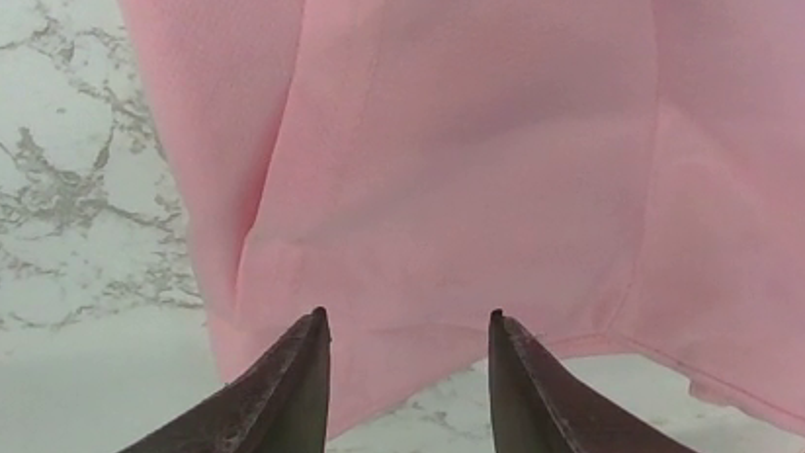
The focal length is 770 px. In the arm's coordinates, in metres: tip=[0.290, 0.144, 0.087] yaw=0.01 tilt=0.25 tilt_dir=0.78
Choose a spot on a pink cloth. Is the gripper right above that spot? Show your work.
Pink cloth: pixel (540, 40)
Where the gripper would land: (358, 136)
Error right in the picture ≈ 0.048 m
Error up in the picture ≈ 0.024 m
Picture right, in the arm's axes = (cos(yaw), sin(yaw)) = (cos(0.01), sin(0.01)) = (1.000, 0.010)
Picture up, in the arm's axes = (-sin(yaw), cos(yaw)) = (-0.010, 1.000)
Move = error right * picture right + error up * picture up = 0.048 * (1.000, 0.010) + 0.024 * (-0.010, 1.000) = (0.048, 0.024) m
Target = tip + move = (0.290, 0.144) + (0.048, 0.024) = (0.338, 0.168) m
Length of the move = sqrt(0.048^2 + 0.024^2) = 0.054 m
Lined up (within 0.02 m)? 0.054 >= 0.02, so no
